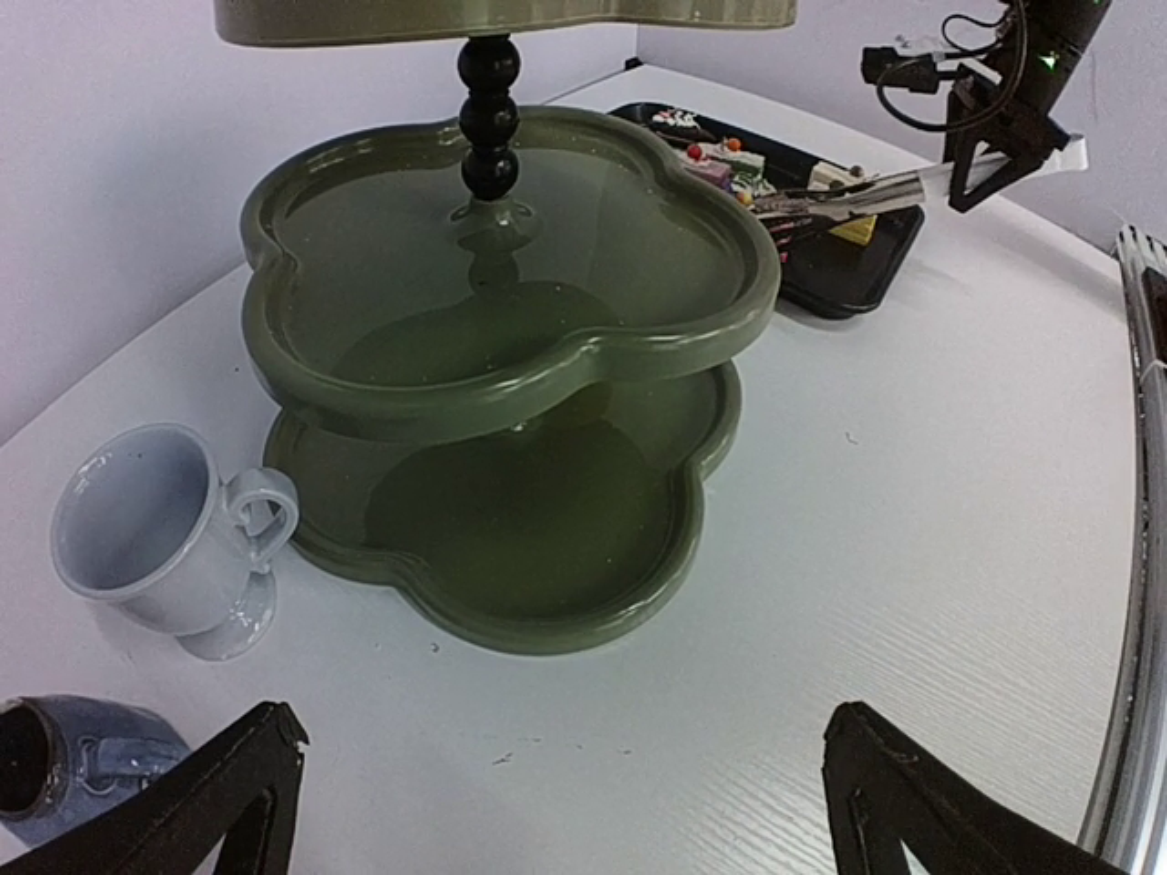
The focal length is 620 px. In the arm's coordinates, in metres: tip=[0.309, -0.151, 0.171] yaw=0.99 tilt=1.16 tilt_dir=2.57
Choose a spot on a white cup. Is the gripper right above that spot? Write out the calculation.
White cup: pixel (152, 542)
Going straight down, the gripper lands at: (569, 827)
Gap right in the image ≈ -0.205 m
Gap up in the image ≈ 0.102 m
Image right, in the arm's axes = (cos(yaw), sin(yaw)) = (cos(0.99), sin(0.99)) = (0.549, 0.836)
Image up, in the arm's axes = (-sin(yaw), cos(yaw)) = (-0.836, 0.549)
Move = gap right × image right + gap up × image up = -0.205 × (0.549, 0.836) + 0.102 × (-0.836, 0.549) = (-0.198, -0.115) m
Goal = tip + move = (0.309, -0.151) + (-0.198, -0.115) = (0.111, -0.266) m
Length of the move = √((-0.198)² + (-0.115)²) = 0.229 m
Lined up (within 0.02 m)? 0.229 ≥ 0.02, so no
